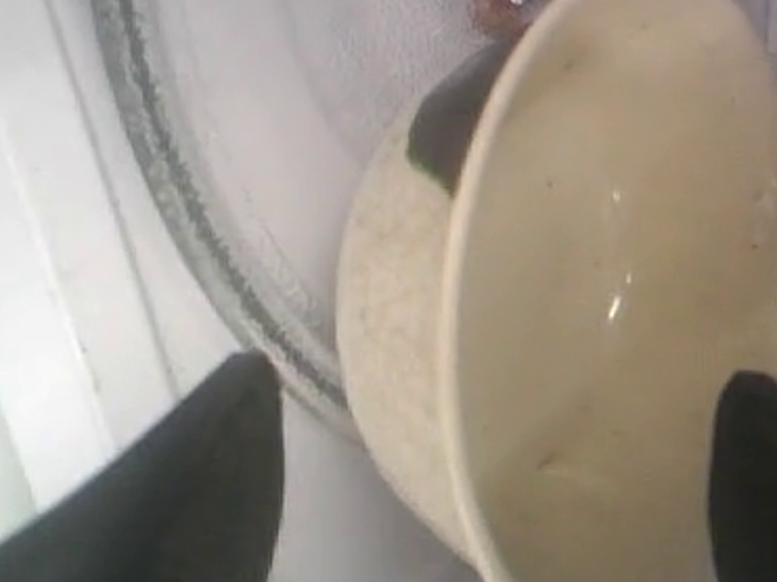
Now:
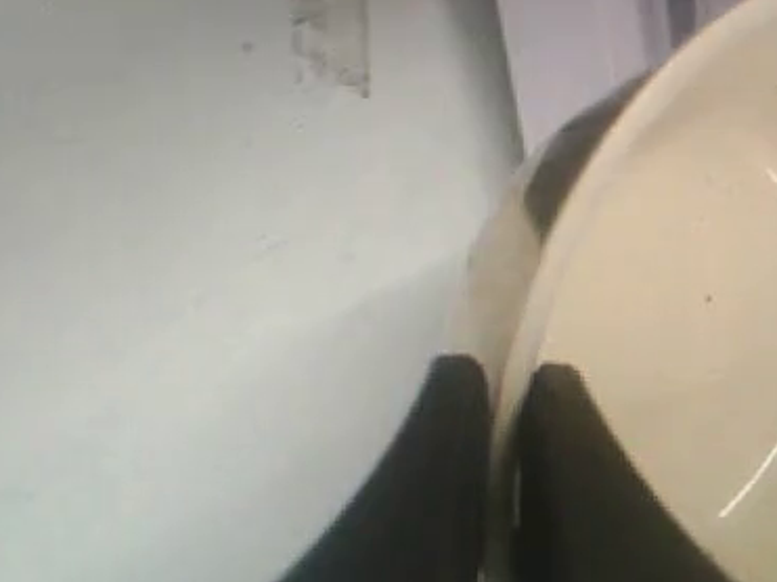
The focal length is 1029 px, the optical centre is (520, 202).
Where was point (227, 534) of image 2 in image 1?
out of view
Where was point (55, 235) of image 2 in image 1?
out of view
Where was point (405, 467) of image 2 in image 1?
on the gripper
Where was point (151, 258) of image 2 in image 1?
out of view
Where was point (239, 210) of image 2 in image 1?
out of view
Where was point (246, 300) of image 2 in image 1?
out of view
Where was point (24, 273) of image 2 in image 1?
out of view
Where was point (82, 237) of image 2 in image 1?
out of view
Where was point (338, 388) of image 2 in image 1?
out of view
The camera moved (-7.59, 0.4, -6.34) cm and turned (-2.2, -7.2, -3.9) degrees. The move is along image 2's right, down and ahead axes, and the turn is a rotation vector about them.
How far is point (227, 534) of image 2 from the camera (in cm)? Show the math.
In image 1: out of view, so can't triangulate
Estimated depth: about 20.9 cm
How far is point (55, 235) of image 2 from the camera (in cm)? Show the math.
In image 1: out of view, so can't triangulate
Estimated depth: about 18.8 cm
